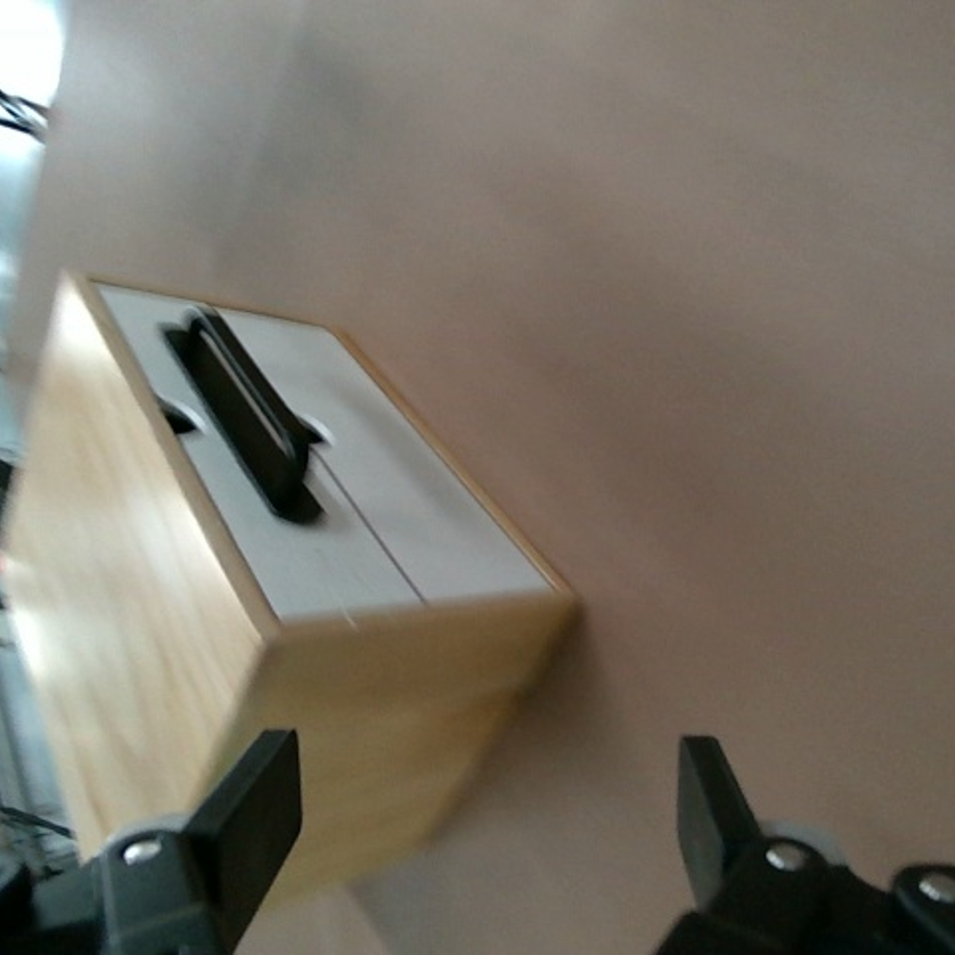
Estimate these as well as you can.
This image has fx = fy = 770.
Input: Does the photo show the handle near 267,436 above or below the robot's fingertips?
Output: above
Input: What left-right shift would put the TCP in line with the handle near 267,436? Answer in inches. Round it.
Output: 5 left
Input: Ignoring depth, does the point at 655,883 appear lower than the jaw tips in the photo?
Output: yes
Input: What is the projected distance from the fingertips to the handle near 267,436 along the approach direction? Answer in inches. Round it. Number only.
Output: 10
